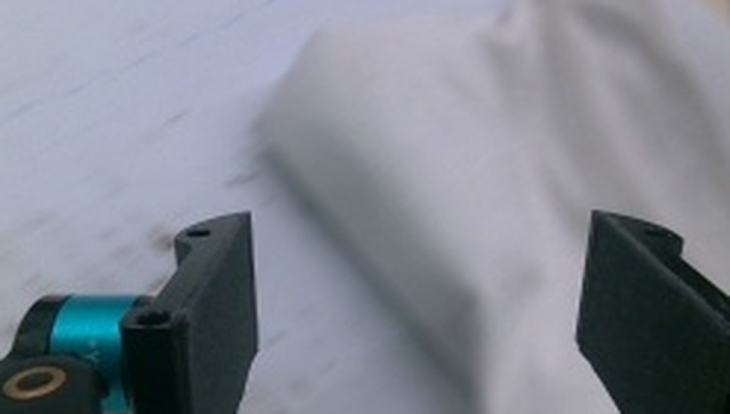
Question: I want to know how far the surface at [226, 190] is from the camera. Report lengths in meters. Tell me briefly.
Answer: In this image, the depth of the surface at [226, 190] is roughly 0.20m.

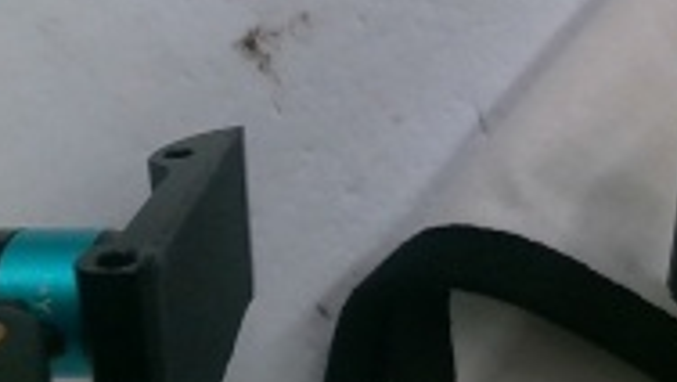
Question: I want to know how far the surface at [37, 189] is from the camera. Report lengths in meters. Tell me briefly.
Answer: In this image, the depth of the surface at [37, 189] is roughly 0.12m.

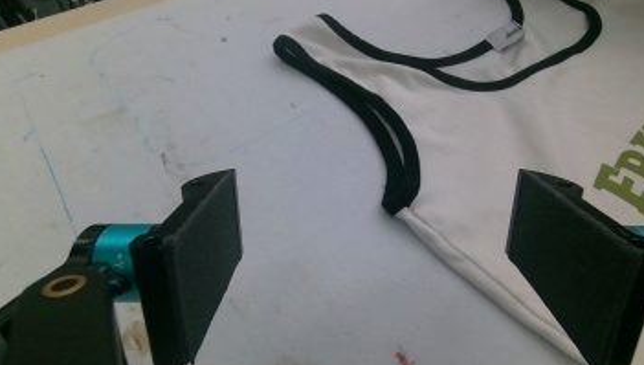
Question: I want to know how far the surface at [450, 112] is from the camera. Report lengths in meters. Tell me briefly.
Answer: In this image, the depth of the surface at [450, 112] is roughly 0.26m.

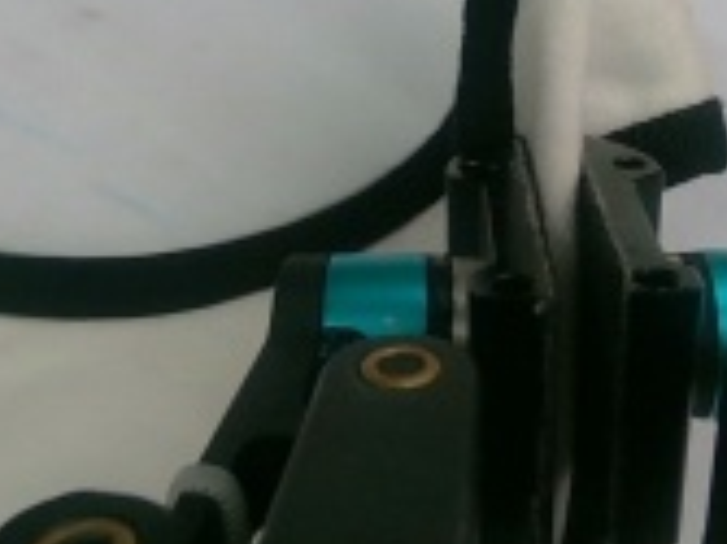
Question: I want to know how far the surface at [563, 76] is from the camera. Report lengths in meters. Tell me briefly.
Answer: In this image, the depth of the surface at [563, 76] is roughly 0.11m.

